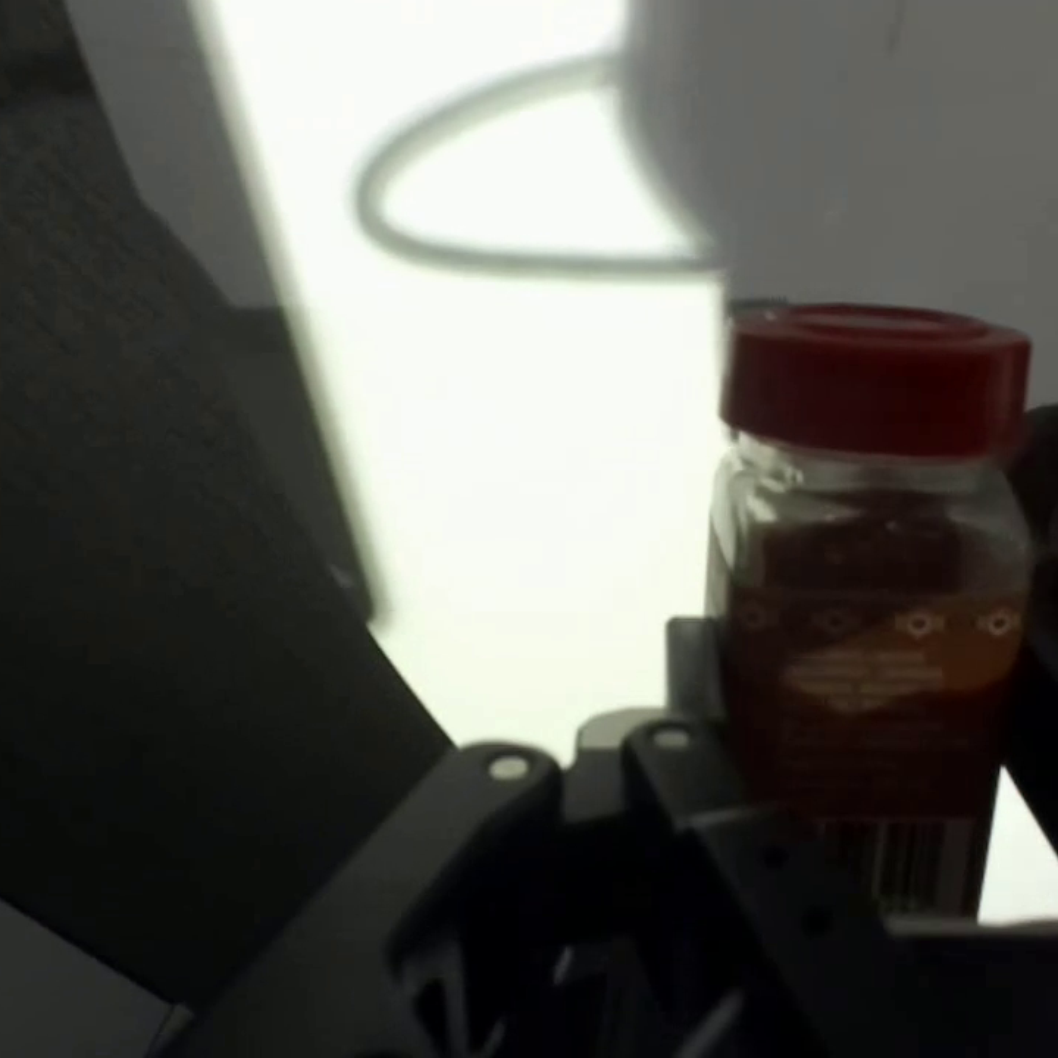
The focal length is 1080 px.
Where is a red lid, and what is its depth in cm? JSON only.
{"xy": [872, 379], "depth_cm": 13.9}
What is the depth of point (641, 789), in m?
0.116
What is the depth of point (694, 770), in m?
0.119
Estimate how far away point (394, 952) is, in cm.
9.0
